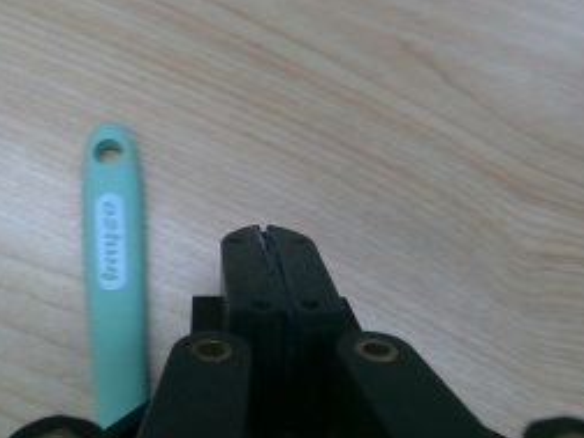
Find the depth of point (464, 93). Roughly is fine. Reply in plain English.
The camera's distance to point (464, 93) comes out to 157 mm.
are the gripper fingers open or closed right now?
closed, or very nearly
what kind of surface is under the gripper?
It's a light wood-grain surface, like a tabletop.
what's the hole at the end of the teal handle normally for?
hanging it up
